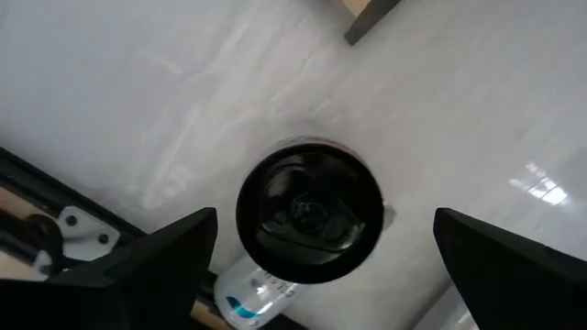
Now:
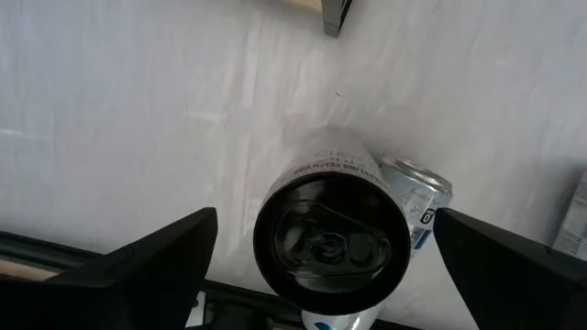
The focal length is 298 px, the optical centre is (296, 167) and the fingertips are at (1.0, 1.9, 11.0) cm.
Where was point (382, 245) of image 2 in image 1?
[354, 232]
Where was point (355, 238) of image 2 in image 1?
[334, 218]
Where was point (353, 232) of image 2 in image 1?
[335, 211]
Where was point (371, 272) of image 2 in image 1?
[333, 253]
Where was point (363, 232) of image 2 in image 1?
[344, 215]
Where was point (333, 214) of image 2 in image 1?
[327, 189]
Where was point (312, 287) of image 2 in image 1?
[272, 249]
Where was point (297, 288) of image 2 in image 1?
[259, 245]
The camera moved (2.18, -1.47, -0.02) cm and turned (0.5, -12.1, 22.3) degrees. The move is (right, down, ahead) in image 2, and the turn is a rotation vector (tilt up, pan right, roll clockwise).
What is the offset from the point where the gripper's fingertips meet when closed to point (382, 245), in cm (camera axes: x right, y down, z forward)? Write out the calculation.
In image 1: (354, 232)
Lens distortion: small
Corrected for the turn = (354, 232) rotated by (-0.5, 12.1, -22.3) degrees = (445, 198)
Shift in x = 445 − 382 = 63 px
Pixels from centre = 445 − 296 = 149 px
Depth = (focal length × move right − pixels from centre × move ahead) / shift = (298 × 2.18 − 149 × (-0.02)) / 63 = (649.64 − (-2.98)) / 63 = 652.62 / 63 = 10.4 cm
Right of the camera = (x − centre x) × depth / focal length = (382 − 296) × 10.4 / 298 = 3.0 cm
Down from the camera = (y − centre y) × depth / focal length = (245 − 167) × 10.4 / 298 = 2.7 cm
From the fingertips = (right, down, depth) − fingertips = (3.0, 2.7, 10.4) − (1.0, 1.9, 11.0) = (2.0, 0.8, -0.6) cm
Between the fingers? maybe
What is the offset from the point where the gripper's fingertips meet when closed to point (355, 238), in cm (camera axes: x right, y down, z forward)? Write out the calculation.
In image 1: (334, 218)
Lens distortion: small
Corrected for the turn = (334, 218) rotated by (-0.5, 12.1, -22.3) degrees = (418, 192)
Shift in x = 418 − 355 = 63 px
Pixels from centre = 418 − 296 = 122 px
Depth = (focal length × move right − pixels from centre × move ahead) / shift = (298 × 2.18 − 122 × (-0.02)) / 63 = (649.64 − (-2.44)) / 63 = 652.08 / 63 = 10.4 cm
Right of the camera = (x − centre x) × depth / focal length = (355 − 296) × 10.4 / 298 = 2.1 cm
Down from the camera = (y − centre y) × depth / focal length = (238 − 167) × 10.4 / 298 = 2.5 cm
From the fingertips = (right, down, depth) − fingertips = (2.1, 2.5, 10.4) − (1.0, 1.9, 11.0) = (1.1, 0.6, -0.6) cm
Between the fingers? yes
